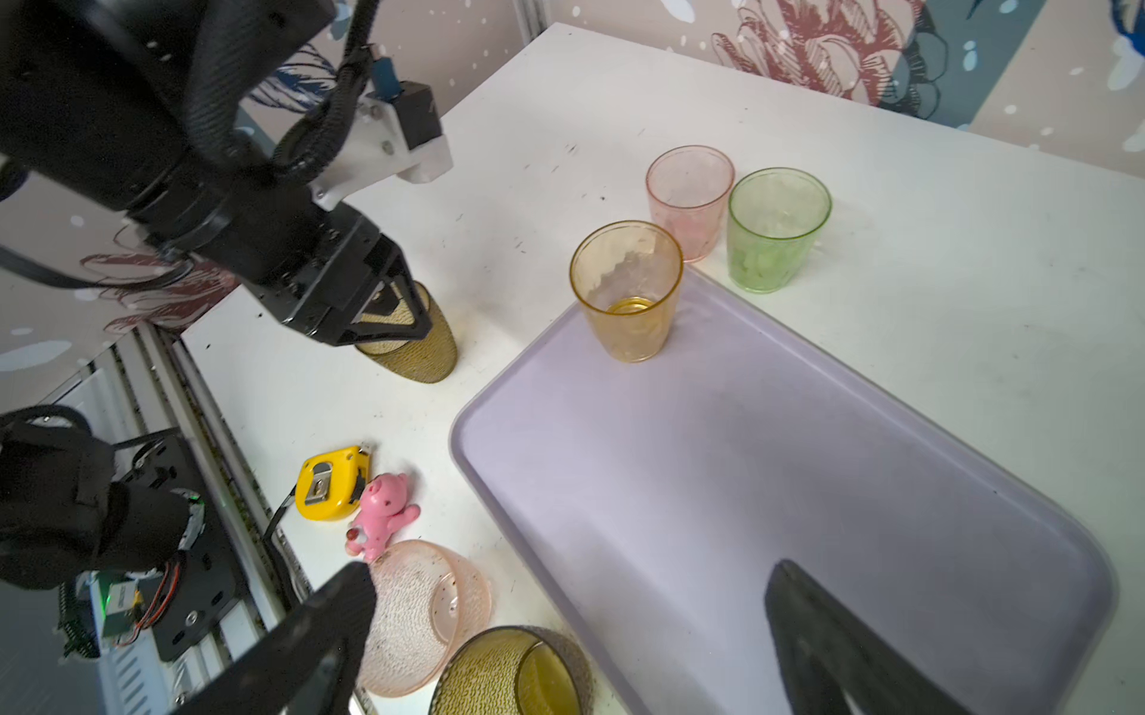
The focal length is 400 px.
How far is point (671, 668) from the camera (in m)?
0.258
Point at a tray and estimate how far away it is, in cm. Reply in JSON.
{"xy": [677, 470], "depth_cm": 31.1}
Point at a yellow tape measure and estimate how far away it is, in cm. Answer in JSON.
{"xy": [336, 475], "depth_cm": 34.5}
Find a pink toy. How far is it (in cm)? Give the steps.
Location: (383, 515)
Opposite edges: (361, 499), (395, 532)
Size in pixels = sqrt((395 - 361)**2 + (532 - 499)**2) = 47 px
Real size ~ 3.7 cm
Depth = focal length * real size / size in pixels = 400 * 3.7 / 47 = 31.5 cm
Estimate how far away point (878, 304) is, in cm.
34.2
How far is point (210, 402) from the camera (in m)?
0.457
